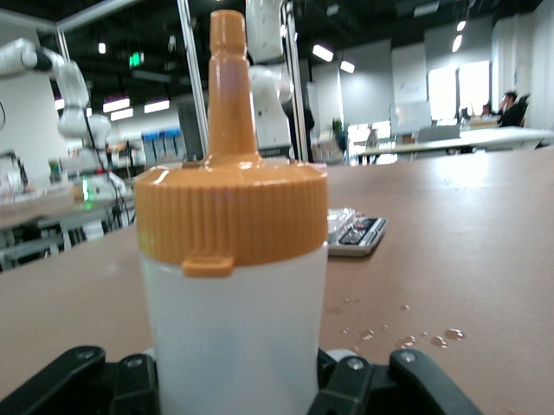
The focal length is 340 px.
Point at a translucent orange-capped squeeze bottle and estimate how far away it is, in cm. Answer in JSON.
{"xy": [234, 228], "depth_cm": 7.3}
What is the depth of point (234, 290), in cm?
7.5
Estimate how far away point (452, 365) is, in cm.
23.3
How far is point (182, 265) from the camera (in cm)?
7.5
